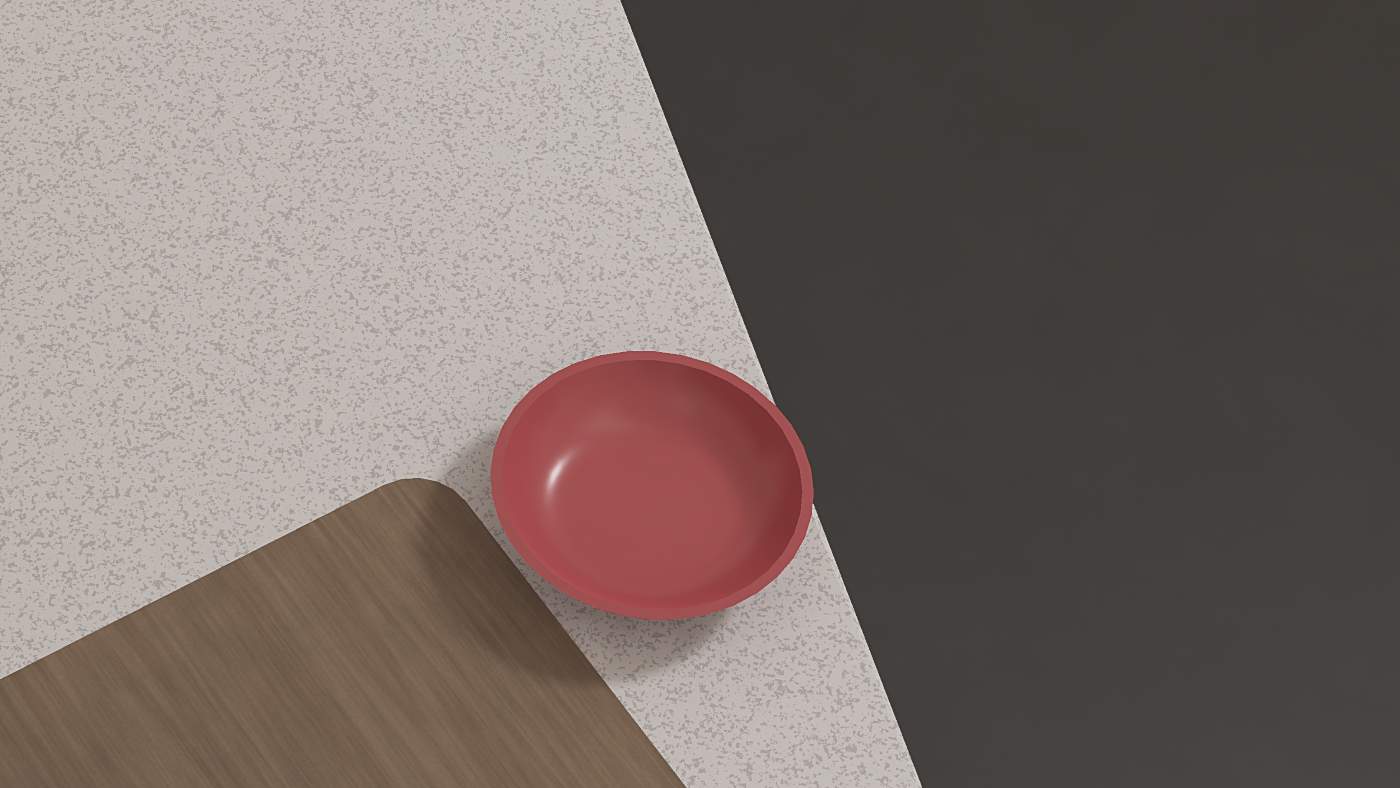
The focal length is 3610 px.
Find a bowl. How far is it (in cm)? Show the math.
Position in the image: (652, 485)
Endpoints: (491, 464), (811, 506)
Apparent span = √((811 − 491)² + (506 − 464)²) = 323 px
Physical span ≈ 8.4 cm
Depth = focal length × physical span ÷ apparent span = 3610 × 8.4 ÷ 323 = 93.9 cm
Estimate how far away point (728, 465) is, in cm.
96.1
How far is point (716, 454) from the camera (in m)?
0.963
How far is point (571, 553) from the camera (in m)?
0.940
